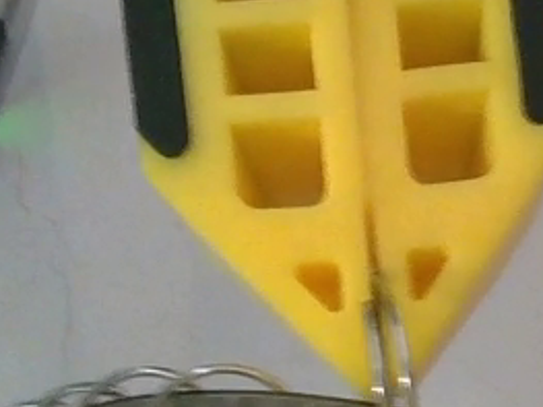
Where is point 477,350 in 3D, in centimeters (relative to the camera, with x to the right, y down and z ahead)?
(8.9, 6.4, 34.4)

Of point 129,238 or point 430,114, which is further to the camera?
point 129,238

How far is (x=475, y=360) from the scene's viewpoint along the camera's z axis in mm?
339

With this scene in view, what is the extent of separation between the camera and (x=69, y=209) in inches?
15.90

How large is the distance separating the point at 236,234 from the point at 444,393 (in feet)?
0.83

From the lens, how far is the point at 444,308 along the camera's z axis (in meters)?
0.09

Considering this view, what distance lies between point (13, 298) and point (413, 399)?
0.971 ft

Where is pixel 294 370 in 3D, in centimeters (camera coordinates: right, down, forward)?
(1.0, 6.8, 33.4)

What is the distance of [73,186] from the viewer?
0.42 meters

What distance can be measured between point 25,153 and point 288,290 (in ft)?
1.19

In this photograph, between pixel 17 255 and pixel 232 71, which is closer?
pixel 232 71

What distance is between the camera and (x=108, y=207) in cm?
40.6

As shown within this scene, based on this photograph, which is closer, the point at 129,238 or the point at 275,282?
the point at 275,282

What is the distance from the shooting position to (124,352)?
34.0 centimetres

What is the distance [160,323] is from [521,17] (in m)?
0.28

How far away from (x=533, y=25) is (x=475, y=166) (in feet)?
0.07

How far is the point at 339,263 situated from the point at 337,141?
0.55 inches

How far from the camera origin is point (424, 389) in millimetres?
327

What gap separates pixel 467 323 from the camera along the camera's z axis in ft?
1.17

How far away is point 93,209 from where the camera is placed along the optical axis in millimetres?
404

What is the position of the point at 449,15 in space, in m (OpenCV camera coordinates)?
(0.021, -0.022, 0.094)
